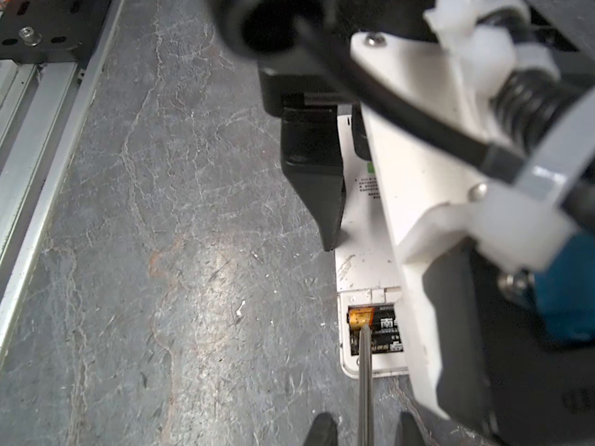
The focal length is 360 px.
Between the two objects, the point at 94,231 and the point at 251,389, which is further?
the point at 94,231

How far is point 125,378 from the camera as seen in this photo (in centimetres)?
19.2

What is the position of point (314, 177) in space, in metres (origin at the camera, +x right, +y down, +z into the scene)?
(0.007, -0.014, 0.121)

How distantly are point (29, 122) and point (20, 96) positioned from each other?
0.082 feet

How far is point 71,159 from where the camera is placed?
0.855ft

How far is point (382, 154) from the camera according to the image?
0.09 metres

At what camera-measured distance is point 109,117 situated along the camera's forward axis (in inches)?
10.69

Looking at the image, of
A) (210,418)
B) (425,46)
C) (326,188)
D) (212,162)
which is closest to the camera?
(425,46)

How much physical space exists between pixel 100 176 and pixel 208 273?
0.10m

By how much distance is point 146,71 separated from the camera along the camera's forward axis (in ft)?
0.94

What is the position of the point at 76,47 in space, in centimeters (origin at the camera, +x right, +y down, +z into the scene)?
(-15.1, -11.6, 29.4)

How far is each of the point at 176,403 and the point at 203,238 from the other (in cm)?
8.0

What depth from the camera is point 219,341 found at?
0.623 feet

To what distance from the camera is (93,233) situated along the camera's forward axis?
0.761ft

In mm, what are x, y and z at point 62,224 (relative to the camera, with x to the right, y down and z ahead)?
(-132, 1, 238)

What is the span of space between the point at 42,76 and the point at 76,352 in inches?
7.89

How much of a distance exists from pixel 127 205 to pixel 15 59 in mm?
158

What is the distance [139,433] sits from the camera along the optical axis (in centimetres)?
17.9

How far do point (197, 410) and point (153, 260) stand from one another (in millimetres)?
80

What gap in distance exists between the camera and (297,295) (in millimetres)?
192

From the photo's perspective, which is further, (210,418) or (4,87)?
(4,87)

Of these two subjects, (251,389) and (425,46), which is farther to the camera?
(251,389)

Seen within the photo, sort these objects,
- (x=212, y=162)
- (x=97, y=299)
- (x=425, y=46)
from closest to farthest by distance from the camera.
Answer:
(x=425, y=46), (x=97, y=299), (x=212, y=162)
